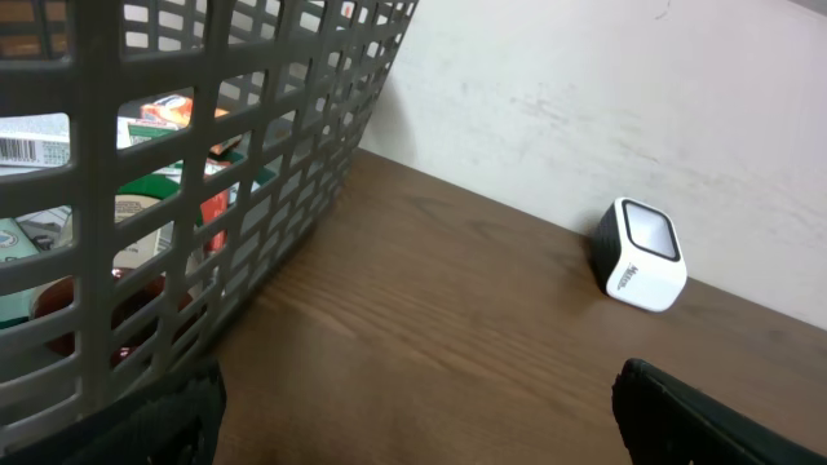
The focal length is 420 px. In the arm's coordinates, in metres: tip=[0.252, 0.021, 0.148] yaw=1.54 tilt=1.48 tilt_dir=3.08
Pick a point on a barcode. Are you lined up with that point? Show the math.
Barcode: pixel (18, 150)
Going straight down, the gripper lands: below the image
Error right in the image: about -0.241 m
Error up in the image: about 0.202 m
Image right, in the arm's axes = (cos(yaw), sin(yaw)) = (cos(1.54), sin(1.54)) = (0.031, 1.000)
Image up, in the arm's axes = (-sin(yaw), cos(yaw)) = (-1.000, 0.031)
Move = error right * image right + error up * image up = -0.241 * (0.031, 1.000) + 0.202 * (-1.000, 0.031) = (-0.209, -0.235) m
Target = tip + move = (0.252, 0.021) + (-0.209, -0.235) = (0.043, -0.214) m
Distance to move = sqrt((-0.209)^2 + (-0.235)^2) = 0.314 m
Lined up (within 0.02 m)? 0.314 >= 0.02, so no
